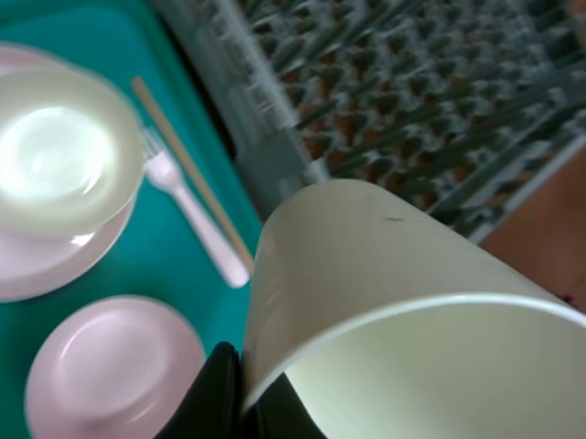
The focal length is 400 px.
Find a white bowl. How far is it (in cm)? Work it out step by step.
Position in the image: (50, 139)
Opposite edges: (51, 67), (51, 234)
Apparent size = 234 - 67 = 167 px
True size ~ 11.7 cm
Distance from the camera = focal length * true size / apparent size = 400 * 11.7 / 167 = 28.0 cm
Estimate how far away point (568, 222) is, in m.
0.558
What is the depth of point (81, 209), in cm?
27.9
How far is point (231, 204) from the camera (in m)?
0.361
